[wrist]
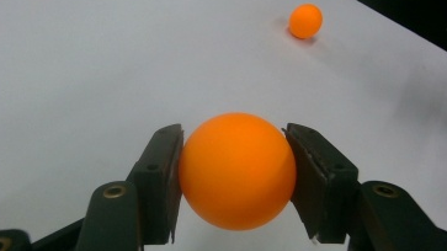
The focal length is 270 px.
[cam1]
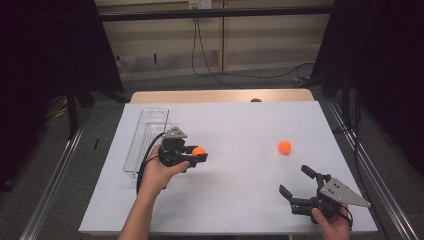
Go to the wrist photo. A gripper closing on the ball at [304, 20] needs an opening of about 4 cm.
